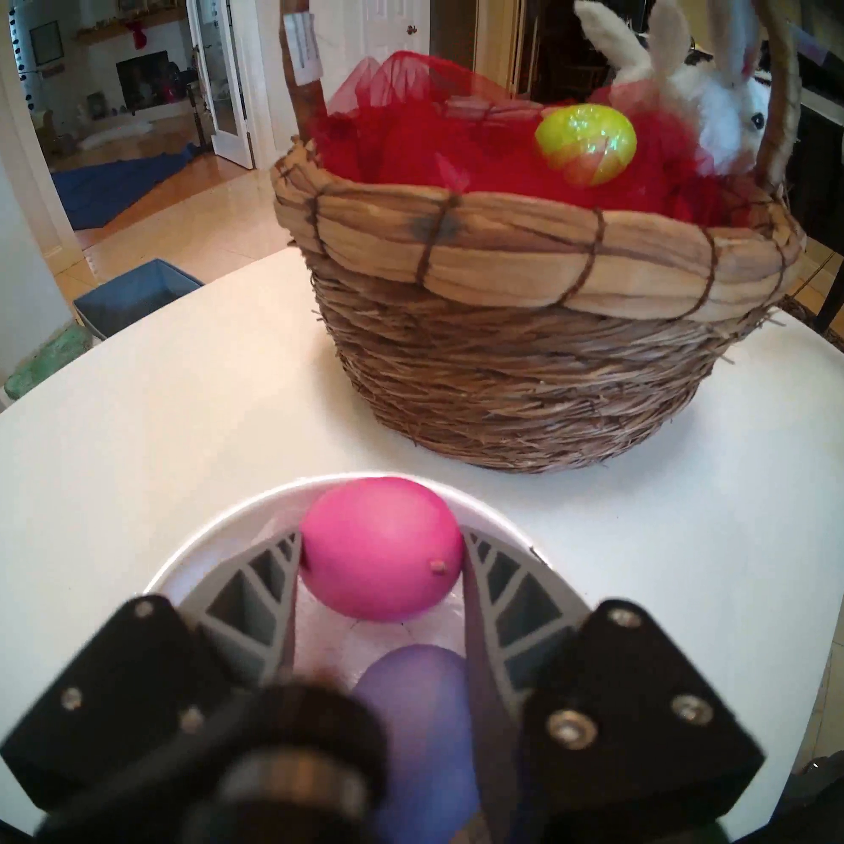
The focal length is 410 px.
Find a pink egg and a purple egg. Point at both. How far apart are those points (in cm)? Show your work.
Pink egg: pixel (381, 557), depth ≈ 10.7 cm
Purple egg: pixel (412, 707), depth ≈ 9.2 cm
Difference across the image ≈ 3.3 cm
Depth difference = 10.7 − 9.2 = 1.5 cm
Distance = √(difference across the image² + depth difference²) = √(3.3² + 1.5²) = 3.6 cm
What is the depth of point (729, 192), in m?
0.16
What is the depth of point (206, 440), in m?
0.22
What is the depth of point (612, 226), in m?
0.10
